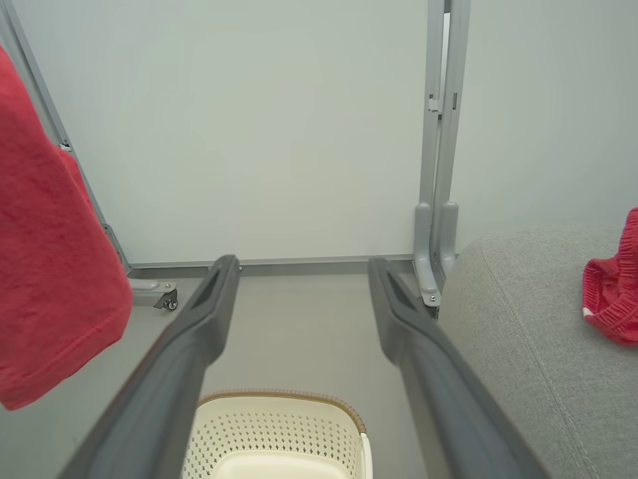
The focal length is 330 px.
Operator: Going by depth from the camera, is the point at 186,151 the nearer one relative to the point at 547,102?
(A) Yes
(B) No
Robot: B
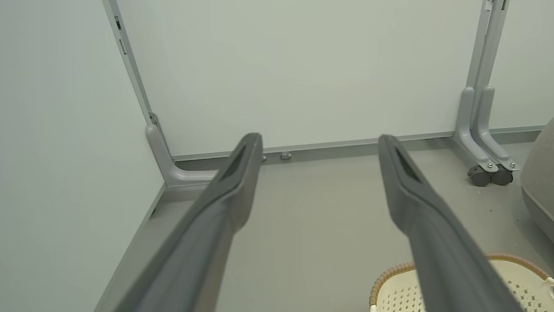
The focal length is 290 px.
Operator: Going by depth from the camera, is the point at 59,143 the nearer one relative to the point at 120,95?
(A) Yes
(B) No
Robot: A
